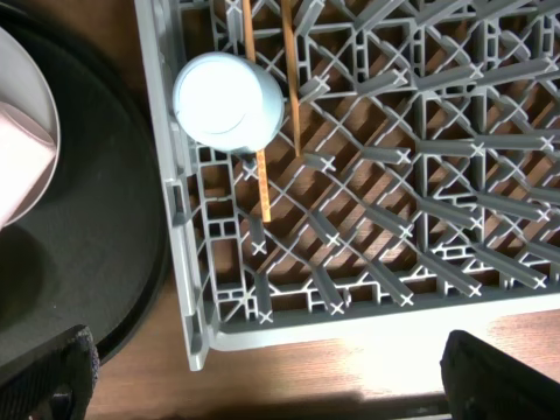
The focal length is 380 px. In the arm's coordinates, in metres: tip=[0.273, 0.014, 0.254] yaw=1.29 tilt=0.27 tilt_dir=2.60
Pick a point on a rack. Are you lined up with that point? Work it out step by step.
Rack: at (481, 175)
Going straight down, the gripper lands at: (248, 199)
Error right in the picture ~ 0.214 m
Error up in the picture ~ 0.024 m
Picture right, in the arm's axes = (cos(yaw), sin(yaw)) = (cos(1.29), sin(1.29)) = (0.277, 0.961)
Picture up, in the arm's axes = (-sin(yaw), cos(yaw)) = (-0.961, 0.277)
Move = error right * picture right + error up * picture up = 0.214 * (0.277, 0.961) + 0.024 * (-0.961, 0.277) = (0.036, 0.212) m
Target = tip + move = (0.273, 0.014) + (0.036, 0.212) = (0.309, 0.226) m
Distance to move = sqrt(0.036**2 + 0.212**2) = 0.215 m
Lined up (within 0.02 m)? 0.215 >= 0.02, so no
